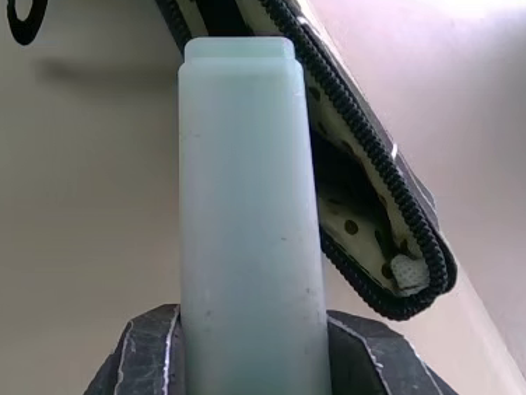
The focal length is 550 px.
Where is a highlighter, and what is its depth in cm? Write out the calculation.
Position in the image: (242, 250)
Endpoints: (181, 320), (326, 318)
Apparent size = sqrt((326 - 181)**2 + (320 - 318)**2) = 145 px
Real size ~ 2.3 cm
Distance = focal length * real size / apparent size = 550 * 2.3 / 145 = 8.7 cm
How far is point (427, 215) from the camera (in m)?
0.126
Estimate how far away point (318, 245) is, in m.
0.091
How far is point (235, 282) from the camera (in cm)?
8.6
